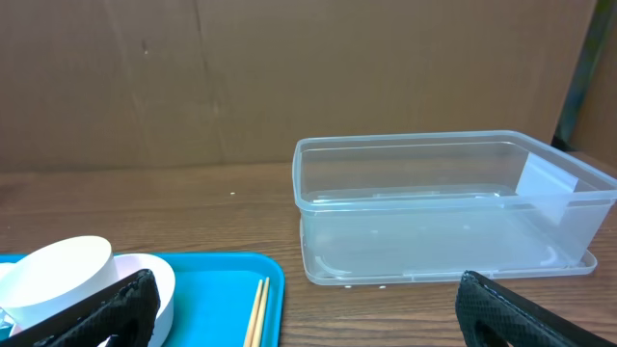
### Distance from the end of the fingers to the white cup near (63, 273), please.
The gap between the jaw tips and the white cup near (63, 273) is about 243 millimeters.

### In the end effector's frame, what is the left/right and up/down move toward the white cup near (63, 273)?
The alignment correction needed for the white cup near (63, 273) in gripper coordinates is 190 millimeters to the left and 101 millimeters down.

